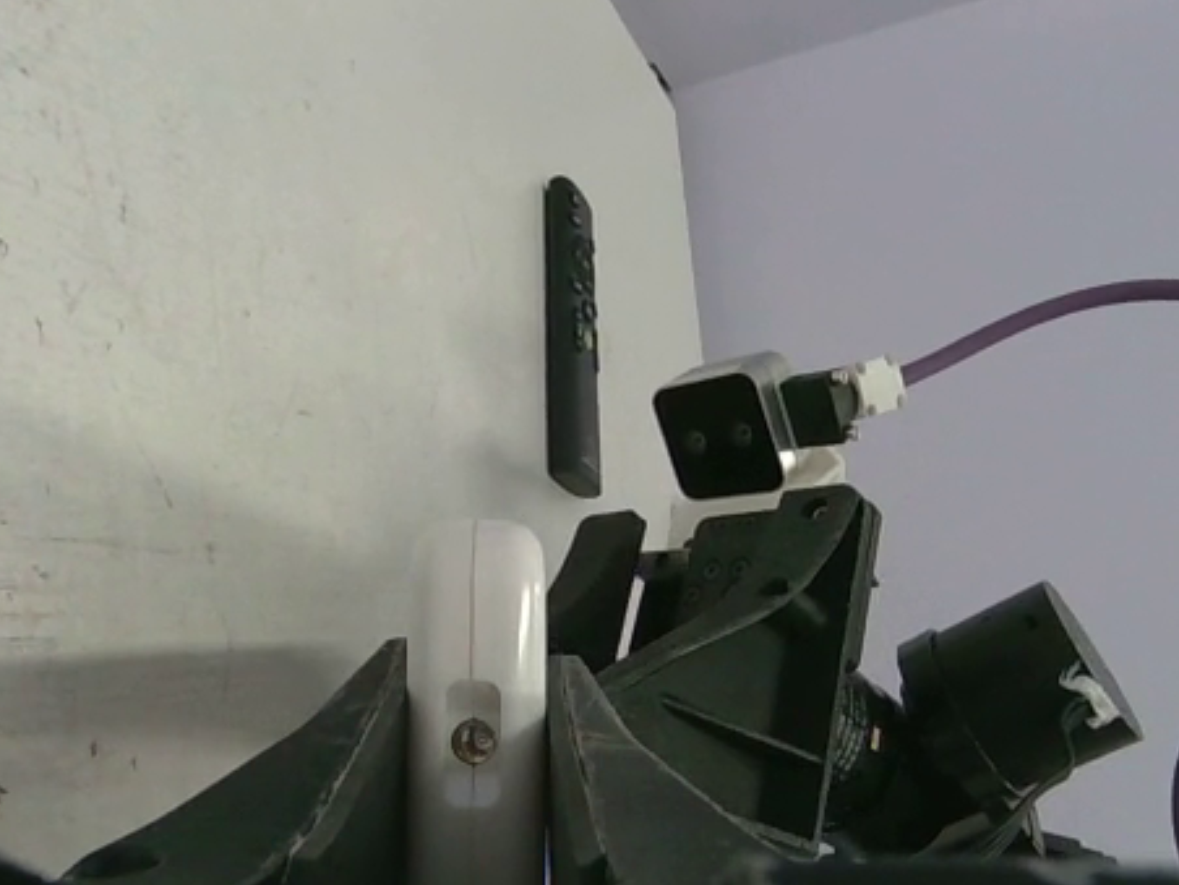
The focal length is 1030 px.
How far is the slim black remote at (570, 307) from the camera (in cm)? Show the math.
True size ≈ 15.4 cm
Opposite edges: (568, 178), (575, 494)
Size in the image = √((575 − 568)² + (494 − 178)²) = 316 px
Depth = focal length × true size ÷ size in the image = 1030 × 15.4 ÷ 316 = 50.2 cm
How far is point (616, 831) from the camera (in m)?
0.08
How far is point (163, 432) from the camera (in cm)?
23.5
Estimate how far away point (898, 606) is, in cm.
73.2
